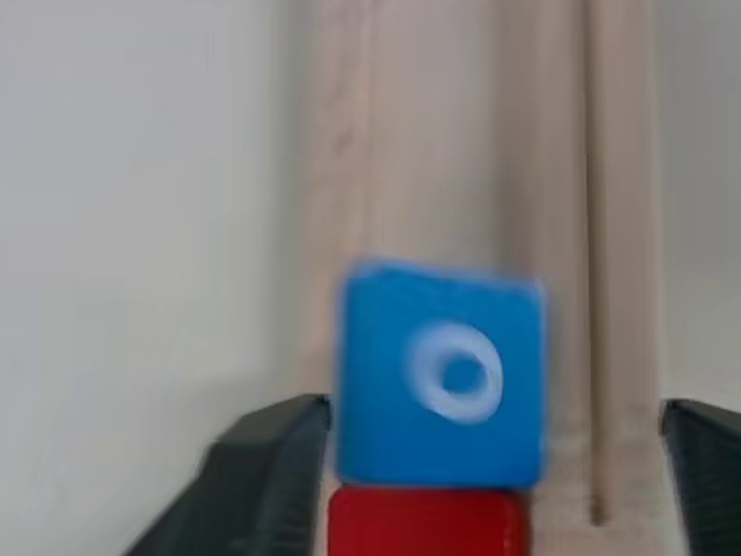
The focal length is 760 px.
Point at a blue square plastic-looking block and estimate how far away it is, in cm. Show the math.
Location: (439, 350)
Endpoints: (439, 486), (444, 273)
Apparent size = sqrt((444 - 439)^2 + (486 - 273)^2) = 213 px
Physical size ≈ 3.1 cm
Distance = focal length * physical size / apparent size = 760 * 3.1 / 213 = 11.1 cm
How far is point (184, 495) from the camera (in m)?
0.07
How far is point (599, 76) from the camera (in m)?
0.13
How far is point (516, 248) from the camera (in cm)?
13.2
